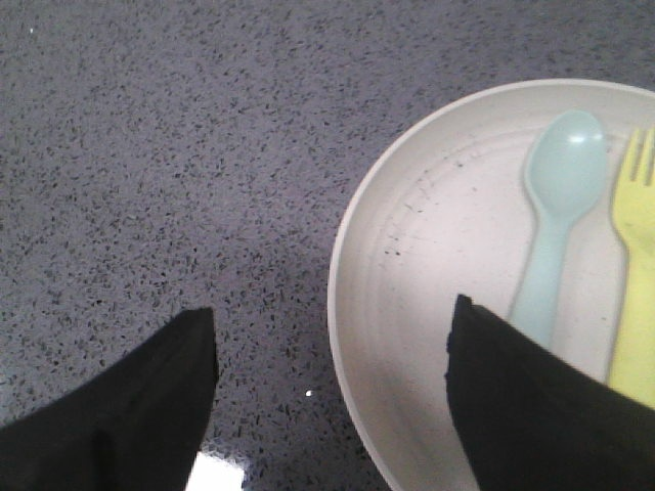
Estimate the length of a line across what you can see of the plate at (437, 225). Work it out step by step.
Actual span ~ 12.1 cm
Edge pixels: (333, 255), (619, 307)
Span in the image = sqrt((619 - 333)**2 + (307 - 255)**2) = 291 px
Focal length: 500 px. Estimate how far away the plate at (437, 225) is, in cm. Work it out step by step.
Depth = focal length * actual span / span in the image = 500 * 12.1 / 291 = 20.8 cm
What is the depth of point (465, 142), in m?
0.233
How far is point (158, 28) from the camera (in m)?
0.288
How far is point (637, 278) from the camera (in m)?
0.204
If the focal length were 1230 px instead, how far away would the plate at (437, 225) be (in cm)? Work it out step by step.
Depth = focal length * actual span / span in the image = 1230 * 12.1 / 291 = 51.1 cm
